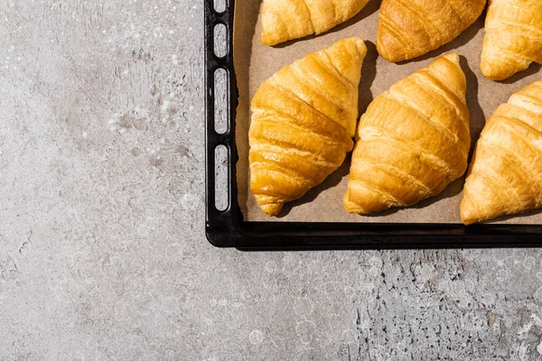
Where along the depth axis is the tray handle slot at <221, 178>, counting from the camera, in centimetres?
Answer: 58.4
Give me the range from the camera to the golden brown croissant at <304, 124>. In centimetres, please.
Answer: 54.1
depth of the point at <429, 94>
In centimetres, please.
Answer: 54.1
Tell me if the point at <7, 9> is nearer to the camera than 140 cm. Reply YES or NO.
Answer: YES.
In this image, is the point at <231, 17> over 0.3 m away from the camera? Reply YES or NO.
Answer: YES.
